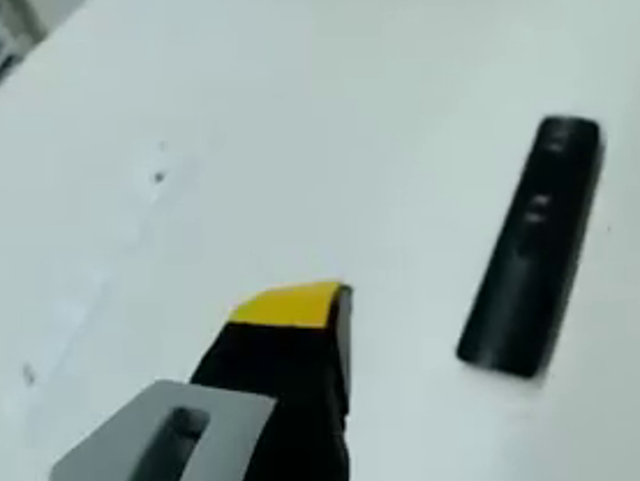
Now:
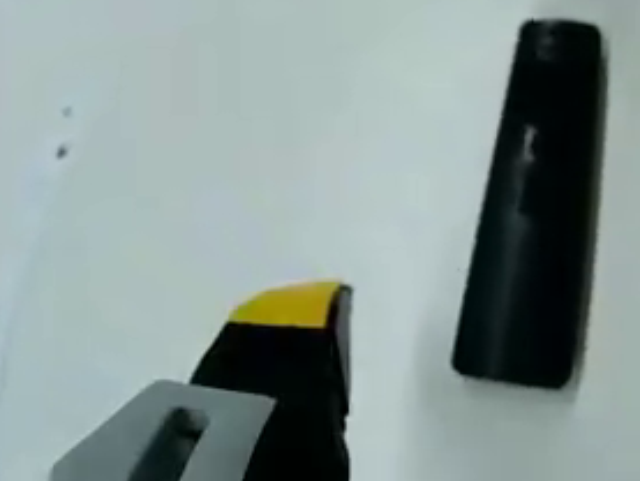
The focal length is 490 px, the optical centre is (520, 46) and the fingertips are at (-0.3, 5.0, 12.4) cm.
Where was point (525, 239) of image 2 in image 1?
[522, 268]
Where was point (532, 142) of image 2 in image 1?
[538, 205]
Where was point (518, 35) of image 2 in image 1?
[540, 126]
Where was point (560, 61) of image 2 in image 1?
[566, 145]
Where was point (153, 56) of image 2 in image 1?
[242, 111]
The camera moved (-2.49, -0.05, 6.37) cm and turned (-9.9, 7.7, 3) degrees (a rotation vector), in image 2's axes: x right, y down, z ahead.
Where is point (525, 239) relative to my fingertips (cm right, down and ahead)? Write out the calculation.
Match in image 1: (522, 268)
Lens distortion: too large to triangulate
Depth: about 15.6 cm
Right of the camera: about 0.2 cm
Down from the camera: about 6.5 cm
Offset = (right, down, depth) - fingertips = (0.2, 6.5, 15.6) - (-0.3, 5.0, 12.4) = (0.5, 1.5, 3.2) cm
Is that point where the fingertips would close? no
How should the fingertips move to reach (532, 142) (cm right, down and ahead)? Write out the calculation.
Match in image 1: (538, 205)
Lens distortion: small
Without the rotation = (538, 205) rotated by (9.9, -7.7, -3) degrees = (478, 116)
Shift in x = 478 - 532 = -54 px
Pixels from centre = 478 - 520 = -42 px
Depth = (focal length * move right - pixels from centre * move ahead) / shift = (490 * (-2.49) - (-42) * 6.37) / (-54) = (-1220.1 - (-267.54)) / (-54) = -952.56 / (-54) = 17.6 cm
Right of the camera = (x - centre x) * depth / focal length = (532 - 520) * 17.6 / 490 = 0.4 cm
Down from the camera = (y - centre y) * depth / focal length = (142 - 46) * 17.6 / 490 = 3.4 cm
Offset = (right, down, depth) - fingertips = (0.4, 3.4, 17.6) - (-0.3, 5.0, 12.4) = (0.7, -1.6, 5.2) cm
Is that point where the fingertips would close? no
